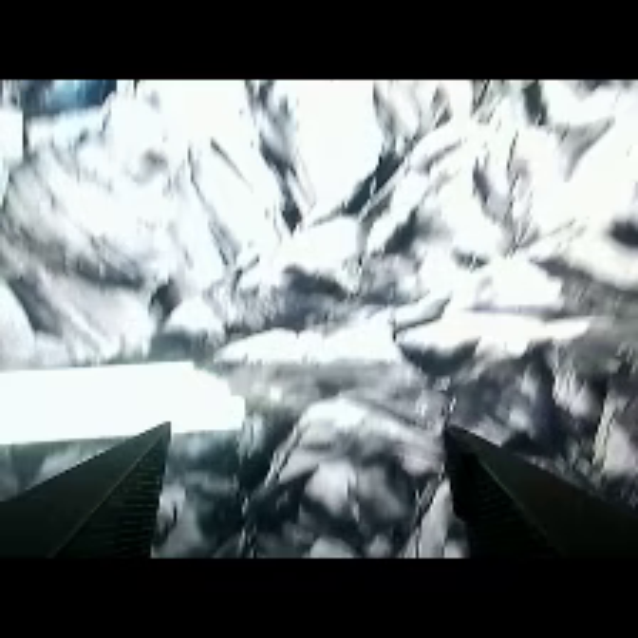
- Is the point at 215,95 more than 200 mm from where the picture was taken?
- Yes
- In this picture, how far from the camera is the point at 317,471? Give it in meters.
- 0.314 m
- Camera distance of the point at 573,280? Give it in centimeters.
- 30.3 cm
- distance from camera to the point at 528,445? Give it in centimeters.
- 31.3 cm
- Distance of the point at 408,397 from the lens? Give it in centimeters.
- 31.0 cm
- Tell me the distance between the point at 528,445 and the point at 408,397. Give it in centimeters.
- 6.0 cm
